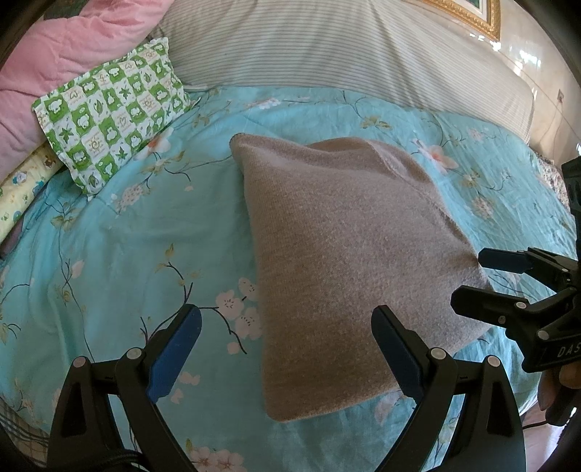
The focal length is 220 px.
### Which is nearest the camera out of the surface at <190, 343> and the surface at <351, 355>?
The surface at <190, 343>, it seems.

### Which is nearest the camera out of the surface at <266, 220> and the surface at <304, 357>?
The surface at <304, 357>, it seems.

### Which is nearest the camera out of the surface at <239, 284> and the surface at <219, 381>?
The surface at <219, 381>, it seems.

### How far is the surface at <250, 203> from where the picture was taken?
It's 20.3 cm away.

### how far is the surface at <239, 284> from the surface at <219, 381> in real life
My estimate is 8.6 cm.

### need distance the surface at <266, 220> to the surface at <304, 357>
roughly 10.7 cm

